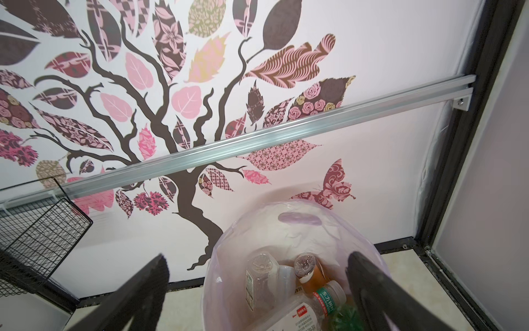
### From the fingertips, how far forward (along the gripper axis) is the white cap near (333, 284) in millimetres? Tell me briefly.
167 mm forward.

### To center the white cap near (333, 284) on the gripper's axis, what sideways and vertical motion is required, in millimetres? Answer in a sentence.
Move the gripper 151 mm to the right and 289 mm down.

